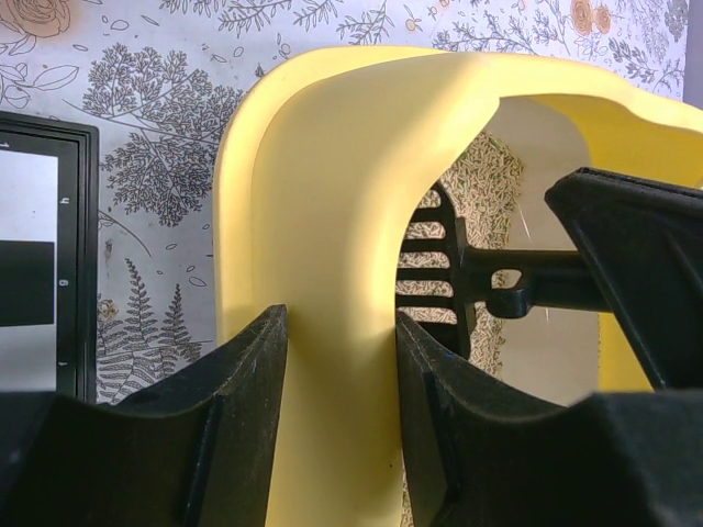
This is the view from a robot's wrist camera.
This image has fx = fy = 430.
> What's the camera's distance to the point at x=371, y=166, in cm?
11.9 cm
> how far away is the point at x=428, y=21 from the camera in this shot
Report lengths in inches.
12.3 in
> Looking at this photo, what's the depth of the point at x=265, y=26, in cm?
24.7 cm
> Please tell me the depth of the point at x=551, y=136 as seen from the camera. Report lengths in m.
0.285 m
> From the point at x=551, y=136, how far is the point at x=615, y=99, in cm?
10.9 cm
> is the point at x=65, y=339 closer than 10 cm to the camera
No
